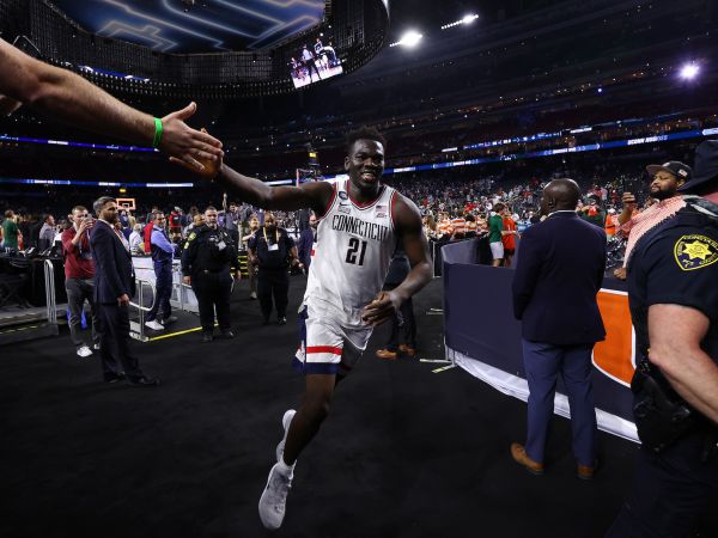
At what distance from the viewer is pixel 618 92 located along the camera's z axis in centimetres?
3313

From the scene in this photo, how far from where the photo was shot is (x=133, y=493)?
3097 mm

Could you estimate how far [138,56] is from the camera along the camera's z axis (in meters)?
16.5

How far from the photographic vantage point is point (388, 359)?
644 cm

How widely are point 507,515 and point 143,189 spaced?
46.4 m

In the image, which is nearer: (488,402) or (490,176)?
(488,402)

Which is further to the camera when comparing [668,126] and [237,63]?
[668,126]

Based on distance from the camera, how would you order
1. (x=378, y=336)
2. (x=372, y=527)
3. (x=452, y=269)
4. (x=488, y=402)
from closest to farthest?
(x=372, y=527), (x=488, y=402), (x=452, y=269), (x=378, y=336)

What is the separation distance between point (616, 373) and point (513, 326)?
114cm

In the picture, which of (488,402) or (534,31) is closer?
(488,402)

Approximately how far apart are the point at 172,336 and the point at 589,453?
6854 millimetres

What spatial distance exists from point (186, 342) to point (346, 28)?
1183 cm

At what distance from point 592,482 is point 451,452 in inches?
41.7

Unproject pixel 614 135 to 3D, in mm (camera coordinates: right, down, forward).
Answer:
(18764, -9887, 32994)

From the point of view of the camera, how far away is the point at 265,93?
19483 millimetres

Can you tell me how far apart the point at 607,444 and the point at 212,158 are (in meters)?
4.24

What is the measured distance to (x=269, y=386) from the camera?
17.6ft

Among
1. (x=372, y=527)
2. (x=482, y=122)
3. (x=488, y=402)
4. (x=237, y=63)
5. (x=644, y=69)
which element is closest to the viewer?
(x=372, y=527)

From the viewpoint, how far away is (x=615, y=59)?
102 feet

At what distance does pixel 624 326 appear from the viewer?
4.33 metres

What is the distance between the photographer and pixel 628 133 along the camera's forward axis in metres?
32.5

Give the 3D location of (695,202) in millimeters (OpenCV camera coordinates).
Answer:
(1336, -266, 1806)

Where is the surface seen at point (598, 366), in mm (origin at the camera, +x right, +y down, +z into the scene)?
(2447, 1001, 4570)
